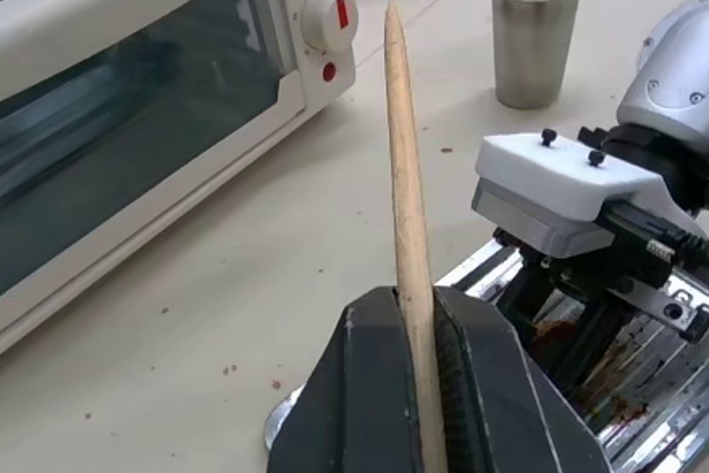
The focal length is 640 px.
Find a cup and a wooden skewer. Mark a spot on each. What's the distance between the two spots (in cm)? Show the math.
Cup: at (538, 42), depth ≈ 42.1 cm
Wooden skewer: at (409, 210), depth ≈ 10.8 cm
Difference across the image ≈ 17.9 cm
Depth difference = 42.1 - 10.8 = 31.3 cm
Total distance = √(difference across the image² + depth difference²) = √(17.9² + 31.3²) = 36.1 cm
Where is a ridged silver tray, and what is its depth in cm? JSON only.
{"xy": [664, 396], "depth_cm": 27.7}
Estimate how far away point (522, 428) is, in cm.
6.6
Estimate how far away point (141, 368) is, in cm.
34.5
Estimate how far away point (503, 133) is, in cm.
44.3
